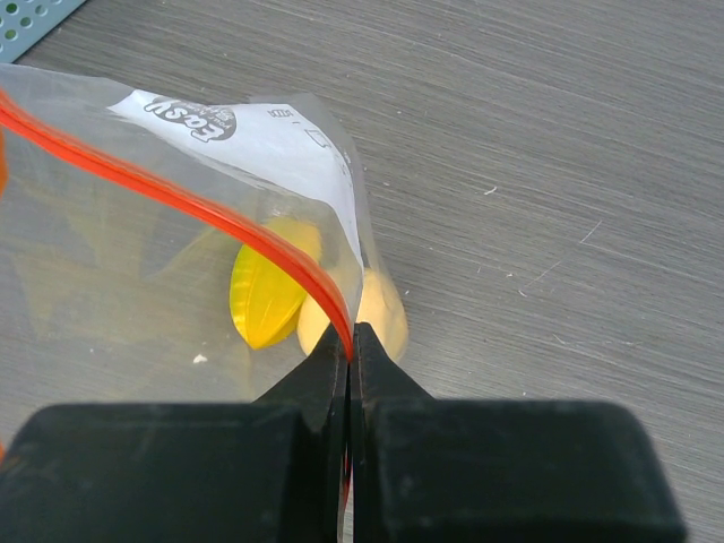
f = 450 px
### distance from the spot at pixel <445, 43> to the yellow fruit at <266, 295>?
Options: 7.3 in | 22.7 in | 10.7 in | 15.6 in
10.7 in

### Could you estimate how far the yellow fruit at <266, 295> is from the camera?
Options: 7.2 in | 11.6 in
11.6 in

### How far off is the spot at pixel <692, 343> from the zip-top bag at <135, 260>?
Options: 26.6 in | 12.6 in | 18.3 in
18.3 in

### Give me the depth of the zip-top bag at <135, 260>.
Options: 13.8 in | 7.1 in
13.8 in

